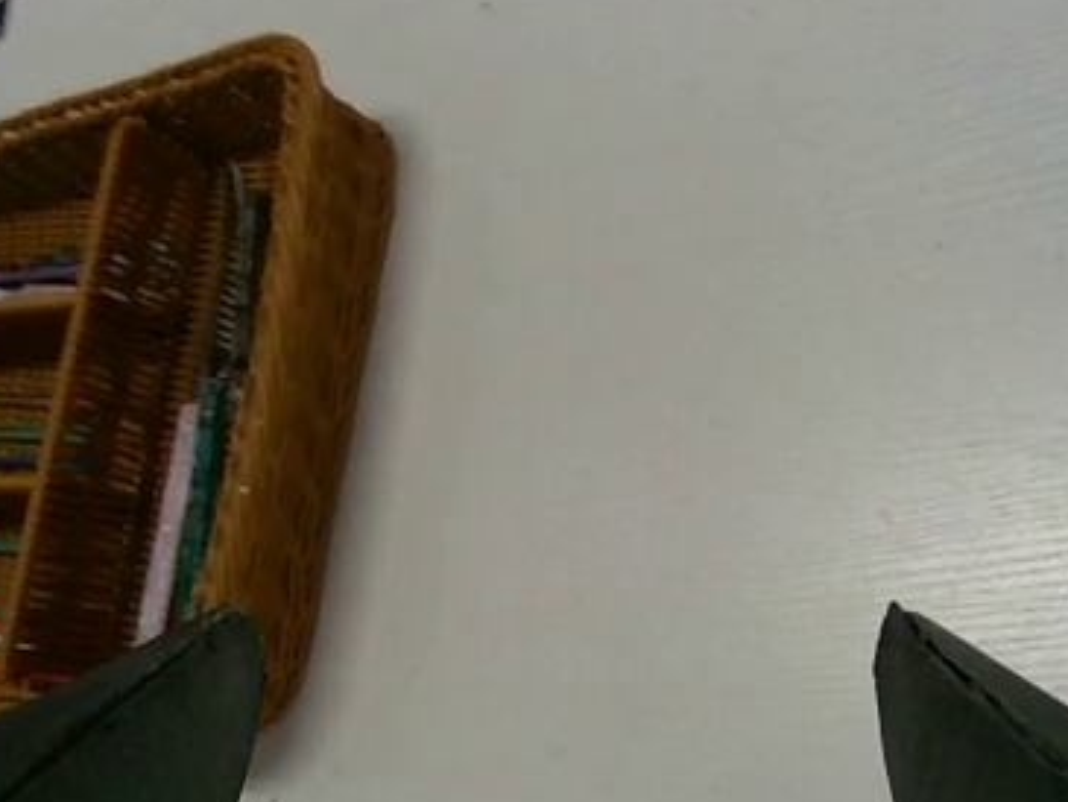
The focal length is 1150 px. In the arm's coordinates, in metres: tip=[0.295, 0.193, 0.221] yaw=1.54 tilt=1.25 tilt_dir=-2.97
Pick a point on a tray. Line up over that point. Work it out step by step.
Tray: at (337, 291)
Going straight down, the gripper lands at: (985, 763)
Offset right in the picture ≈ -0.234 m
Offset up in the picture ≈ 0.196 m
Picture right, in the arm's axes = (cos(yaw), sin(yaw)) = (cos(1.54), sin(1.54)) = (0.031, 1.000)
Picture up, in the arm's axes = (-sin(yaw), cos(yaw)) = (-1.000, 0.031)
Move = offset right * picture right + offset up * picture up = -0.234 * (0.031, 1.000) + 0.196 * (-1.000, 0.031) = (-0.203, -0.228) m
Goal = tip + move = (0.295, 0.193) + (-0.203, -0.228) = (0.092, -0.035) m
Distance to move = sqrt((-0.203)^2 + (-0.228)^2) = 0.305 m
Lined up before moving (within 0.02 m)? 0.305 >= 0.02, so no
